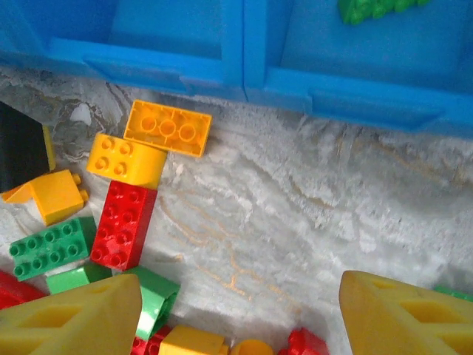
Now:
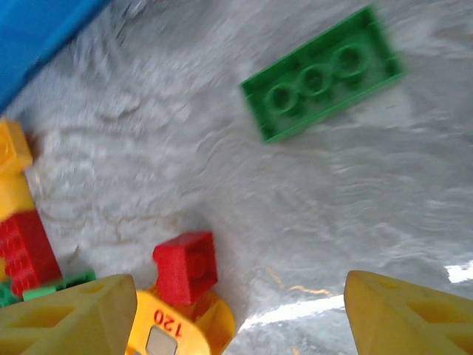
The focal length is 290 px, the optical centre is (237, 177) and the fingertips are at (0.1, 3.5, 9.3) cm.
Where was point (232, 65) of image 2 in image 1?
[430, 249]
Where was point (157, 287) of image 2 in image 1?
out of view
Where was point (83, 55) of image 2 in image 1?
[312, 125]
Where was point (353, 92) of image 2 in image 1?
out of view
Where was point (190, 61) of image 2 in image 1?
[400, 218]
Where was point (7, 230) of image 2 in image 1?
[130, 194]
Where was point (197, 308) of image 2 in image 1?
out of view
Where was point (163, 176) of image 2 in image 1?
[315, 273]
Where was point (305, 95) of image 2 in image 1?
out of view
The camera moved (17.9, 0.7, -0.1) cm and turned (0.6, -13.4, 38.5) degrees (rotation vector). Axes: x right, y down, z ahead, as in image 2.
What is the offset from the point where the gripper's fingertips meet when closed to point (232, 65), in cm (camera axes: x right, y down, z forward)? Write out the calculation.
Match in image 1: (430, 249)
Lens distortion: small
With the camera's turn undone = (430, 249) rotated by (-0.6, 13.4, -38.5) degrees = (549, 76)
Parallax in x = 549 − 232 = 317 px
Pixels from centre = 549 − 237 = 312 px
Depth = (focal length × move right − pixels from centre × move ahead) ÷ parallax = (290 × 17.9 − 312 × (-0.1)) ÷ 317 = (5191 − (-31.2)) ÷ 317 = 5222.2 ÷ 317 = 16.5 cm
Right of the camera = (x − centre x) × depth ÷ focal length = (232 − 237) × 16.5 ÷ 290 = -0.3 cm
Down from the camera = (y − centre y) × depth ÷ focal length = (65 − 177) × 16.5 ÷ 290 = -6.4 cm
Offset = (right, down, depth) − fingertips = (-0.3, -6.4, 16.5) − (0.1, 3.5, 9.3) = (-0.4, -9.9, 7.2) cm
Would the fingertips close on that exact spot? no
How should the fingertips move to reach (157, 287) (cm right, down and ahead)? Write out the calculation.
Match in image 1: out of view, so can't triangulate
Estimated depth ≈ 17.0 cm
Right of the camera = (x − centre x) × depth ÷ focal length = (157 − 237) × 17.0 ÷ 290 = -4.7 cm
Down from the camera = (y − centre y) × depth ÷ focal length = (287 − 177) × 17.0 ÷ 290 = 6.4 cm
Offset = (right, down, depth) − fingertips = (-4.7, 6.4, 17.0) − (0.1, 3.5, 9.3) = (-4.8, 2.9, 7.7) cm
Would the fingertips close on that exact spot? no
